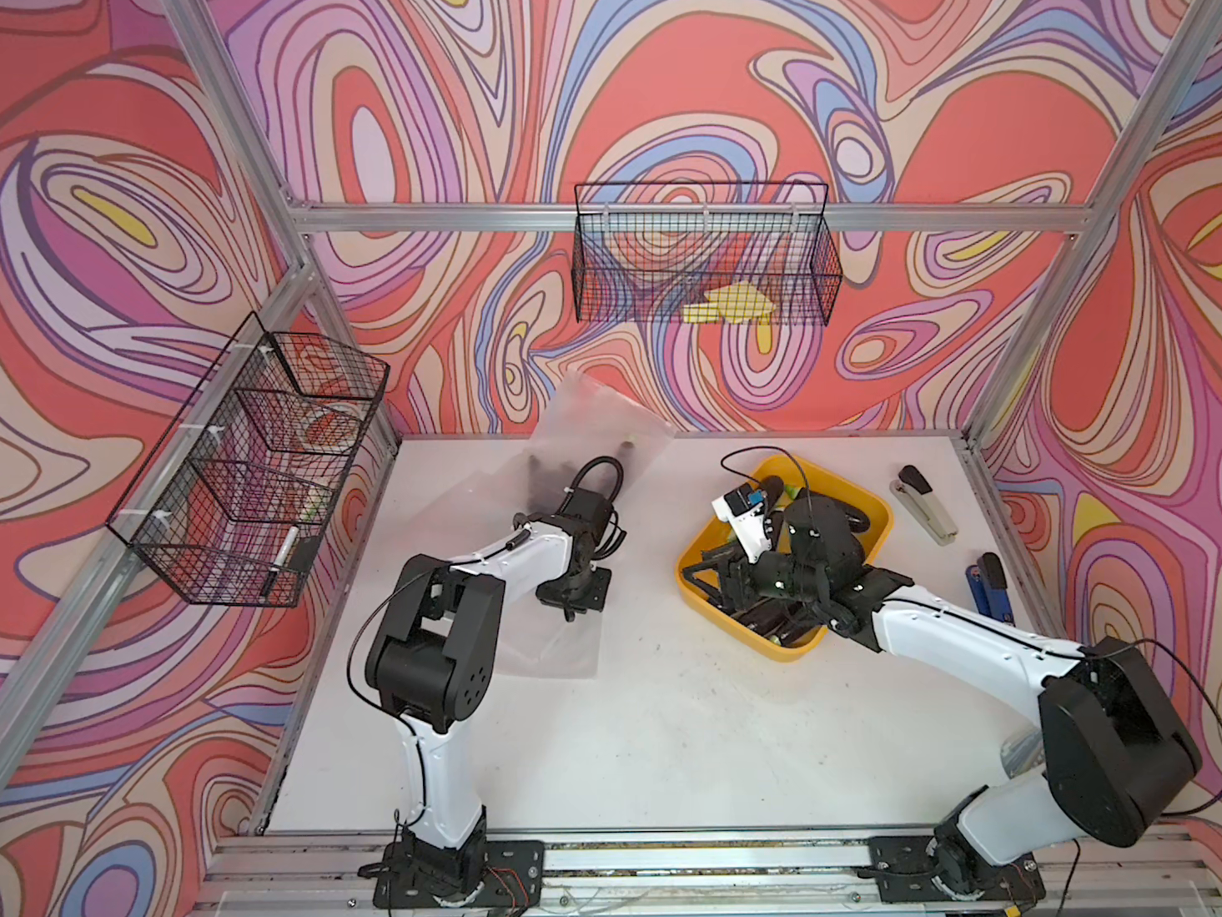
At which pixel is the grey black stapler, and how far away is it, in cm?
(909, 489), 109.7 cm
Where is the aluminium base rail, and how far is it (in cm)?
(247, 880), 75.8 cm
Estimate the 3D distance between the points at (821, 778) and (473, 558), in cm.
57.2
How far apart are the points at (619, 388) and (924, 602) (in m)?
0.74
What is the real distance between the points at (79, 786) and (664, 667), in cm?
66.4
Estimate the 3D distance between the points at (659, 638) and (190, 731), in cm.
61.0
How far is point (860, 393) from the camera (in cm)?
119.8
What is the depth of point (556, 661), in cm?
92.6
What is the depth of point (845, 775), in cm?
83.4
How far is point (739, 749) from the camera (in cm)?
85.1
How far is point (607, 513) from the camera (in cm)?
85.4
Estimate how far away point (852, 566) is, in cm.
68.3
